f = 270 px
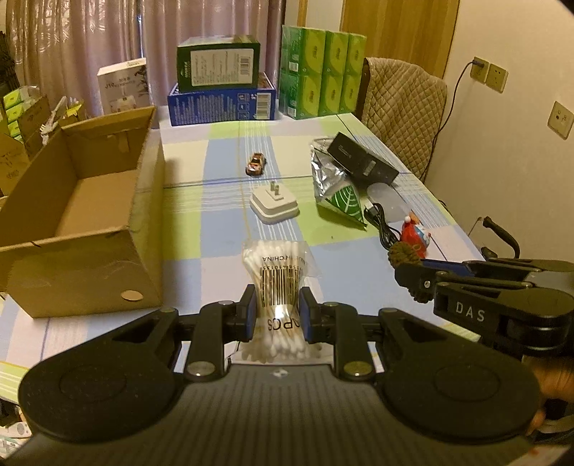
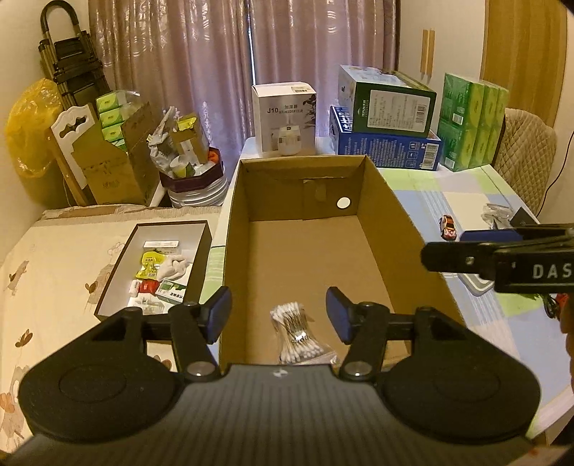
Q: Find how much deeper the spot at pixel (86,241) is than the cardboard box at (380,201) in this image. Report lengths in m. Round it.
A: That's about 0.50 m.
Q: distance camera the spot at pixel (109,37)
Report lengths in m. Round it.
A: Its depth is about 1.15 m.
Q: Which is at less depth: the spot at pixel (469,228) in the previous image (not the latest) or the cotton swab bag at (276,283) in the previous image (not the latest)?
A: The cotton swab bag at (276,283) in the previous image (not the latest) sits closer.
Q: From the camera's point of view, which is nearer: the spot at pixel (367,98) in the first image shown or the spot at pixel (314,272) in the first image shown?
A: Closer: the spot at pixel (314,272) in the first image shown
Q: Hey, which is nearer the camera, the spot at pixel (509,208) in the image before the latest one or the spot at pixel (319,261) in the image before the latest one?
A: The spot at pixel (319,261) in the image before the latest one sits closer.
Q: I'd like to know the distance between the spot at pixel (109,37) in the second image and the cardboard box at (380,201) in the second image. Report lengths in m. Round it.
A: roughly 1.92 m
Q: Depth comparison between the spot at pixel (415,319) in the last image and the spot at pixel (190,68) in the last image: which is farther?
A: The spot at pixel (190,68) in the last image sits farther back.
